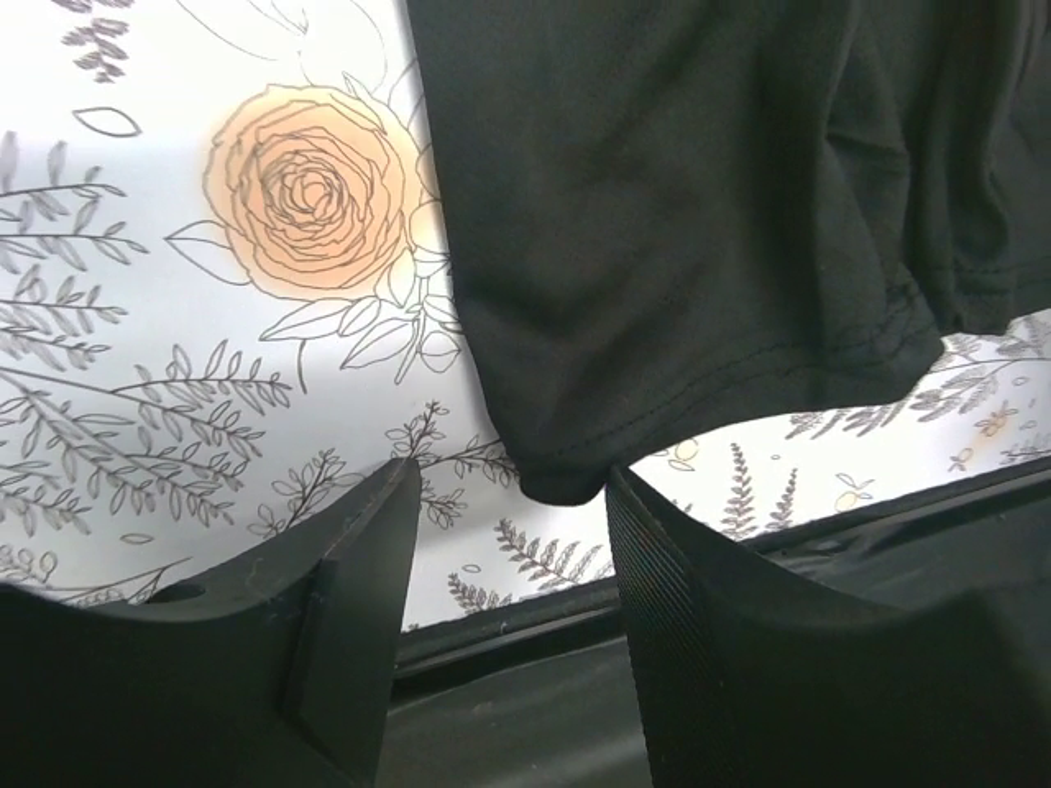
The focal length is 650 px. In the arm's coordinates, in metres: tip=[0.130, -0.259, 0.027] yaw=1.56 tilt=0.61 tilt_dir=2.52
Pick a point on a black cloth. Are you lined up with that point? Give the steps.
Black cloth: at (728, 212)
Going straight down, the gripper lands at: (489, 456)
Offset right in the image ≈ 0.056 m
Offset up in the image ≈ 0.057 m
Image right, in the arm's axes = (cos(yaw), sin(yaw)) = (cos(1.56), sin(1.56)) = (0.011, 1.000)
Image up, in the arm's axes = (-sin(yaw), cos(yaw)) = (-1.000, 0.011)
Move = offset right × image right + offset up × image up = 0.056 × (0.011, 1.000) + 0.057 × (-1.000, 0.011) = (-0.056, 0.057) m
Target = tip + move = (0.130, -0.259) + (-0.056, 0.057) = (0.074, -0.202) m
Distance to move = √((-0.056)² + 0.057²) = 0.080 m
Lined up (within 0.02 m)? 0.080 ≥ 0.02, so no
